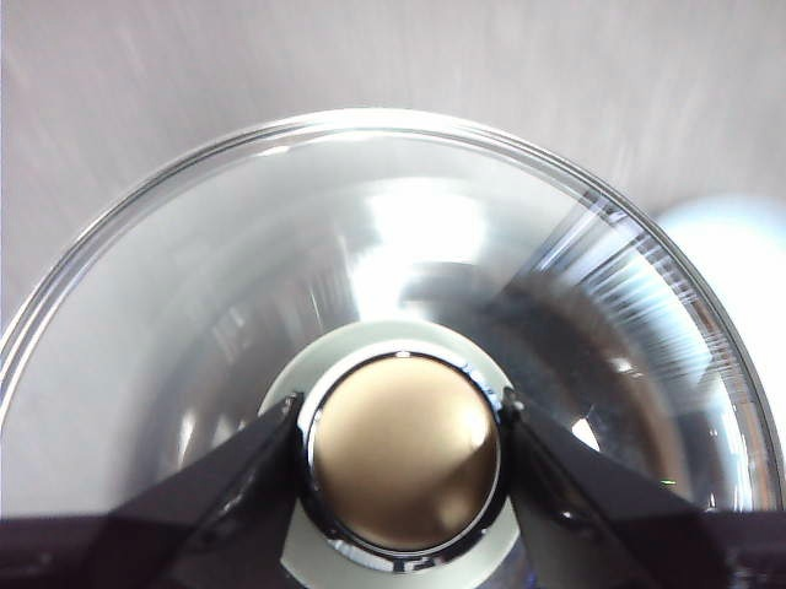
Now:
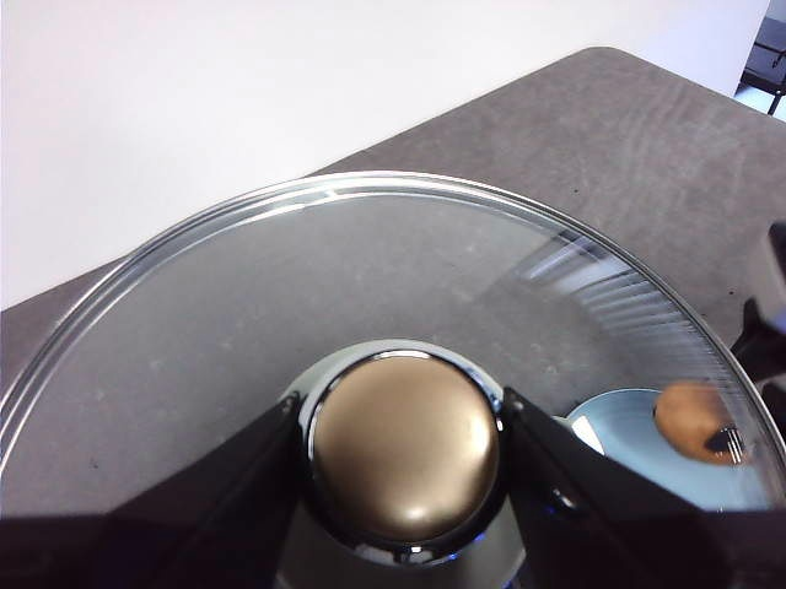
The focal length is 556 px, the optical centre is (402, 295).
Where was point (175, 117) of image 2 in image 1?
out of view
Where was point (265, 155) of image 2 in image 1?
out of view
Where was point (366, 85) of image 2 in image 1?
out of view
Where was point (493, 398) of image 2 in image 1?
on the gripper
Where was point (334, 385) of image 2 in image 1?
moved
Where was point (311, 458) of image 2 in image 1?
on the gripper
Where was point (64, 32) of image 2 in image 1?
out of view
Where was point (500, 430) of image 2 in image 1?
on the gripper
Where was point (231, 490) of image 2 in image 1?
on the gripper
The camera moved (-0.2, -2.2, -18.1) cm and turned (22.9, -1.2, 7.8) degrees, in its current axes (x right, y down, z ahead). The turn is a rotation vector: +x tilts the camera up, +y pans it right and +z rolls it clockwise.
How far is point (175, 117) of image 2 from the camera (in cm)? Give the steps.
Match in image 1: out of view, so can't triangulate
Depth by eye ≈ 66.9 cm
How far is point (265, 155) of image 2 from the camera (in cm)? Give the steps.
Match in image 1: out of view, so can't triangulate
Depth by eye ≈ 77.6 cm
